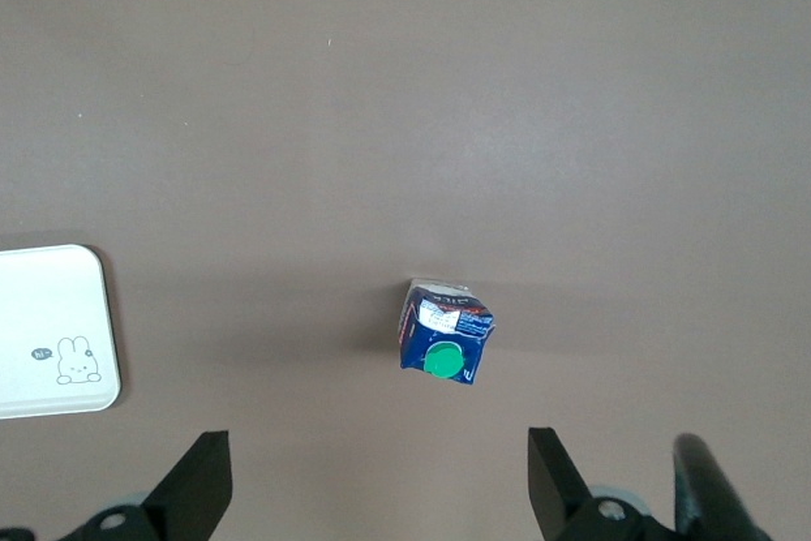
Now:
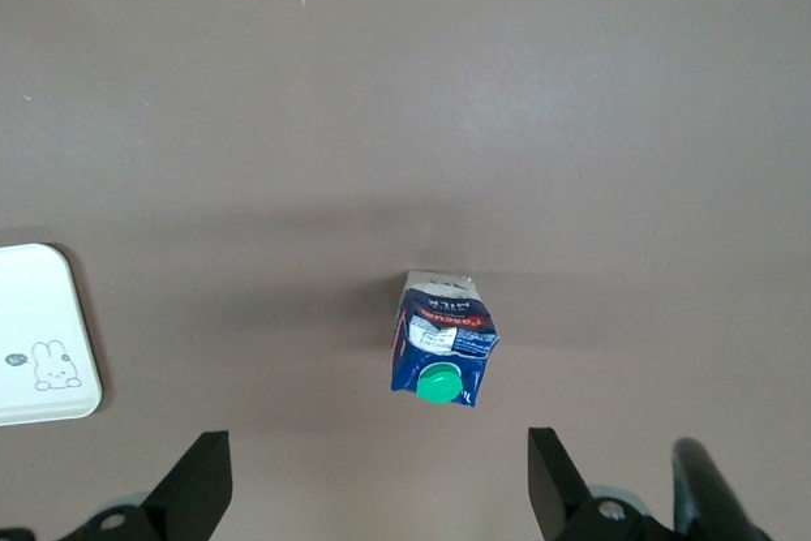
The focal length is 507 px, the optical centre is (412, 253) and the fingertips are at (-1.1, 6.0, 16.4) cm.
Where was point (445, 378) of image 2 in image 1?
[449, 355]
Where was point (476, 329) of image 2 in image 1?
[476, 313]
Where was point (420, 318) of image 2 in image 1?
[428, 302]
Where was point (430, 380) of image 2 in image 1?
[436, 355]
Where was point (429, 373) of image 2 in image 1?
[435, 349]
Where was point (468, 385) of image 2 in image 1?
[468, 363]
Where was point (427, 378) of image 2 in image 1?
[434, 354]
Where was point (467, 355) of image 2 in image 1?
[468, 334]
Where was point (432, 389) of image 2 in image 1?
[437, 364]
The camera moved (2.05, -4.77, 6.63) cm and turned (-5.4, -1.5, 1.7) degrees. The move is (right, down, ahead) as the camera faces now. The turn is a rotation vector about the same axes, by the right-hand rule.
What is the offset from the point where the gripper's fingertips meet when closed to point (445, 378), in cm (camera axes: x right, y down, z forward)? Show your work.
Match in image 1: (449, 355)
Lens distortion: small
Corrected for the turn = (449, 355) rotated by (5.4, 1.5, -1.7) degrees = (464, 305)
Disparity in y = 305 − 378 = -73 px
Pixels from centre = 305 − 253 = 52 px
Depth = (focal length × move down − pixels from centre × move ahead) ÷ disparity = (507 × (-4.77) − 52 × 6.63) ÷ (-73) = (-2418.39 − 344.76) ÷ (-73) = -2763.15 ÷ (-73) = 37.9 cm
Right of the camera = (x − centre x) × depth ÷ focal length = (445 − 412) × 37.9 ÷ 507 = 2.5 cm
Down from the camera = (y − centre y) × depth ÷ focal length = (378 − 253) × 37.9 ÷ 507 = 9.3 cm
From the fingertips = (right, down, depth) − fingertips = (2.5, 9.3, 37.9) − (-1.1, 6.0, 16.4) = (3.6, 3.3, 21.5) cm
Is that point where the fingertips would close? no
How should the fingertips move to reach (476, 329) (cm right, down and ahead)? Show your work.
Match in image 1: (476, 313)
Lens distortion: small
Corrected for the turn = (476, 313) rotated by (5.4, 1.5, -1.7) degrees = (490, 263)
Disparity in y = 263 − 329 = -66 px
Pixels from centre = 263 − 253 = 10 px
Depth = (focal length × move down − pixels from centre × move ahead) ÷ disparity = (507 × (-4.77) − 10 × 6.63) ÷ (-66) = (-2418.39 − 66.3) ÷ (-66) = -2484.69 ÷ (-66) = 37.6 cm
Right of the camera = (x − centre x) × depth ÷ focal length = (476 − 412) × 37.6 ÷ 507 = 4.7 cm
Down from the camera = (y − centre y) × depth ÷ focal length = (329 − 253) × 37.6 ÷ 507 = 5.6 cm
From the fingertips = (right, down, depth) − fingertips = (4.7, 5.6, 37.6) − (-1.1, 6.0, 16.4) = (5.8, -0.4, 21.2) cm
Is that point where the fingertips would close? no
